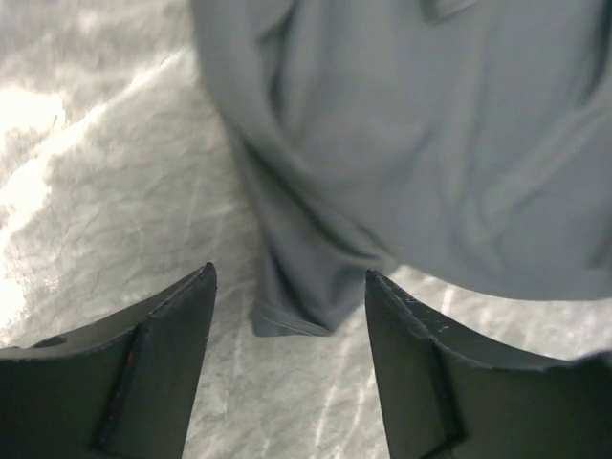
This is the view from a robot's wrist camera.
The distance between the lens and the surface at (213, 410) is 197 millimetres.
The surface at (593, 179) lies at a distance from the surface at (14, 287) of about 440 millimetres.
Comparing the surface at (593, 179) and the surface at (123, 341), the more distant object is the surface at (593, 179).
